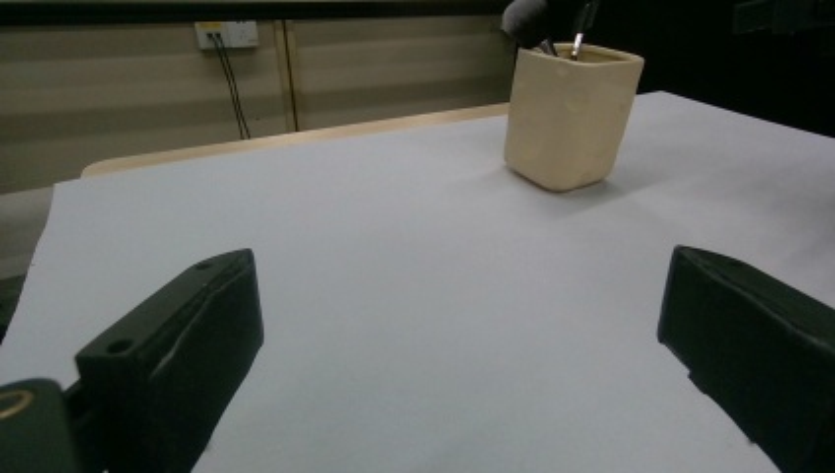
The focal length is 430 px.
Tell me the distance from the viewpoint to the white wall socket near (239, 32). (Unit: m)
1.268
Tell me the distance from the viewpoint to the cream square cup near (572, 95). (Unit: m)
0.320
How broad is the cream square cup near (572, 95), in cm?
9.7
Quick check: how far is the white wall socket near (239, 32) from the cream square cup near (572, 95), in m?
1.253
